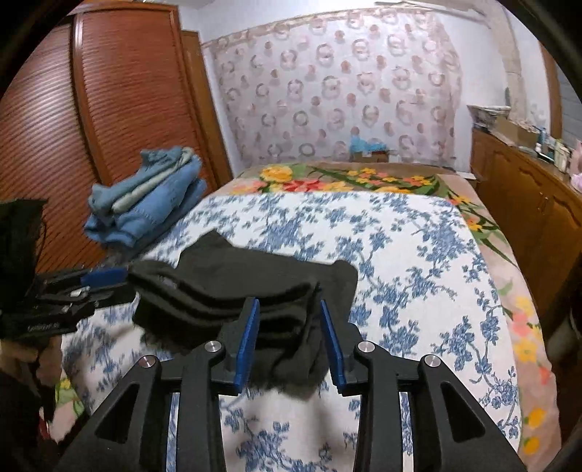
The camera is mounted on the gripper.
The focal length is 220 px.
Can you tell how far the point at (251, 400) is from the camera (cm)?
14.9
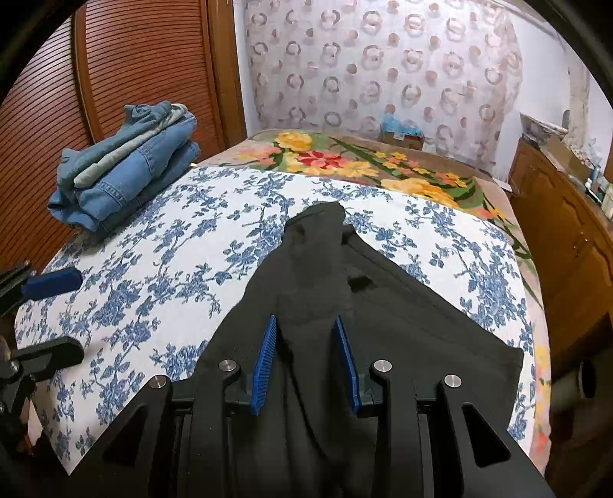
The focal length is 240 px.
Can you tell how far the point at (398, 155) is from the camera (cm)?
106.1
